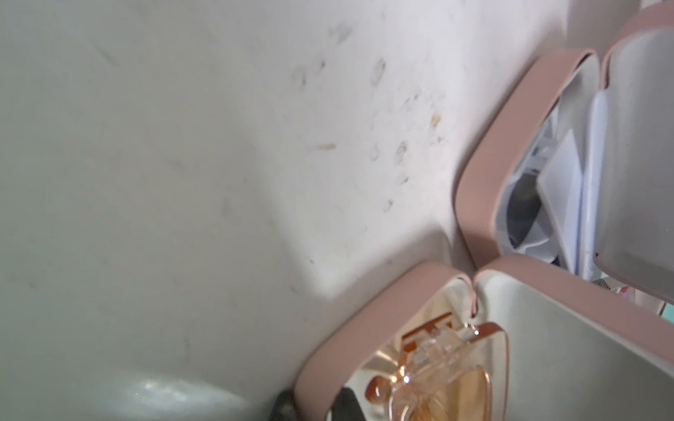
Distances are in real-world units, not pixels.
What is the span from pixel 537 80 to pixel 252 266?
10.1 cm

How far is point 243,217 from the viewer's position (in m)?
0.064

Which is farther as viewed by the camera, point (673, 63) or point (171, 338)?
point (673, 63)

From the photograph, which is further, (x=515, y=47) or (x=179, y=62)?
(x=515, y=47)

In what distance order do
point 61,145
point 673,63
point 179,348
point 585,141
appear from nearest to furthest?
point 61,145 → point 179,348 → point 673,63 → point 585,141

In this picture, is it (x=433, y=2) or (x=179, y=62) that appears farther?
(x=433, y=2)

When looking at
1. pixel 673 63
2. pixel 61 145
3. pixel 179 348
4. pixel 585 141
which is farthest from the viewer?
pixel 585 141

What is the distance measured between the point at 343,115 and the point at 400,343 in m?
0.056

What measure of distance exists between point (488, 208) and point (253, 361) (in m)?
0.075

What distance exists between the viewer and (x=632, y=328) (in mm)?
84

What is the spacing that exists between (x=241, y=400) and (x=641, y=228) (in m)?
0.177

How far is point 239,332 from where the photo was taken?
0.237 ft

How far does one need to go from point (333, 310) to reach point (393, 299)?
17 mm

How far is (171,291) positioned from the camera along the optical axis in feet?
0.195

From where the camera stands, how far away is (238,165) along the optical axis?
0.060 m

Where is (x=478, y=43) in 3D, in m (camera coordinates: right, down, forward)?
(0.037, -0.041, 0.092)

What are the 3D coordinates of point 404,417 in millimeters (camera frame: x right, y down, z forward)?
(17, 50, 89)

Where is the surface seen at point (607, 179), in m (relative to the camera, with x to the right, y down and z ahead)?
(0.112, -0.012, 0.148)

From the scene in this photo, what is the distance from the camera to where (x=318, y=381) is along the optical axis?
85 millimetres

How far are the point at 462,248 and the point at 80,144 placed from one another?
11.5cm

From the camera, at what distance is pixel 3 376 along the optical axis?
0.154ft

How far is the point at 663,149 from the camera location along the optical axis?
0.408 ft

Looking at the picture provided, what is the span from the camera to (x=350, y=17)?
6.6 centimetres
